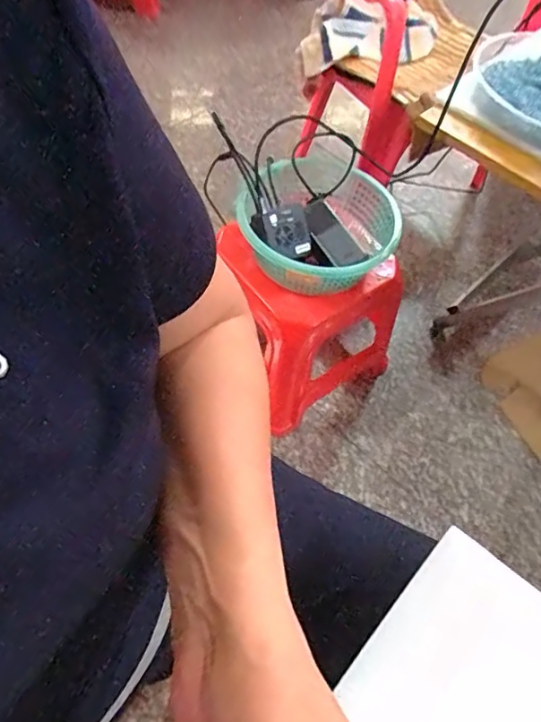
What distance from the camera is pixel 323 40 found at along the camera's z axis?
1.092 metres

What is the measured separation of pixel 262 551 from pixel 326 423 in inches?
30.94

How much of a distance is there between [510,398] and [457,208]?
0.646m

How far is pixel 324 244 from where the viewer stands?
2.714 feet

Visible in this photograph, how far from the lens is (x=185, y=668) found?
220 millimetres

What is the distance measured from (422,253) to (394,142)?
11.29 inches

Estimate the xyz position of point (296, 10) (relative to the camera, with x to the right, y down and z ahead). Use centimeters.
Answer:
(9.7, -129.2, 196.8)

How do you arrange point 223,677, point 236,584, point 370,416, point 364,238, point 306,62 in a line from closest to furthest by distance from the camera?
point 223,677 < point 236,584 < point 364,238 < point 370,416 < point 306,62

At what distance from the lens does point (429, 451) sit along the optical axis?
101.3 centimetres

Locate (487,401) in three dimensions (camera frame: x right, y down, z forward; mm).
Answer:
(446, 84, 1098)

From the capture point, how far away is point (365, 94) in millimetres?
1137

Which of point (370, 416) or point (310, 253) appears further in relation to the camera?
point (370, 416)

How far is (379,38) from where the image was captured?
1.123 m

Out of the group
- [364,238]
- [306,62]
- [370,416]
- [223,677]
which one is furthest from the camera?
[306,62]

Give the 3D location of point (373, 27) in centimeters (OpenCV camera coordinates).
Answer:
(21.8, -70.2, 112.3)

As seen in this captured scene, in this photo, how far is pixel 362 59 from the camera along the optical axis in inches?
45.05

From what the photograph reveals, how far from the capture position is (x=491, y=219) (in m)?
1.496

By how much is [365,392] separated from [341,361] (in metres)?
0.082

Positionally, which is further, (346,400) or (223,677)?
(346,400)

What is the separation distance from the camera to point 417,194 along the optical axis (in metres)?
1.485

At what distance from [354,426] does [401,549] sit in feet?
1.803

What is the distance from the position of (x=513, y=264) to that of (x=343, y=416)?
0.667m
